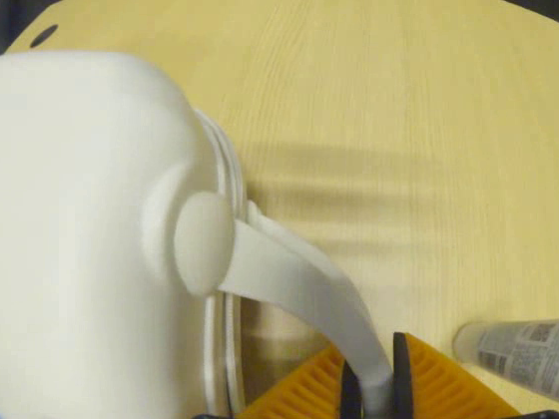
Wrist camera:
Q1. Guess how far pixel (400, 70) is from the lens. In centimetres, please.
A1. About 22.8 centimetres.

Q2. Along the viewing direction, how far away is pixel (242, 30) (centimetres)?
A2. About 25.2 centimetres.

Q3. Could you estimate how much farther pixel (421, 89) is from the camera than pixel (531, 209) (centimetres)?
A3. About 3.5 centimetres.

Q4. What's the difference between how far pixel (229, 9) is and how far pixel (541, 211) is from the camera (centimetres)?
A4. About 8.0 centimetres.

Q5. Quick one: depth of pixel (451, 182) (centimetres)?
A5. About 20.1 centimetres.

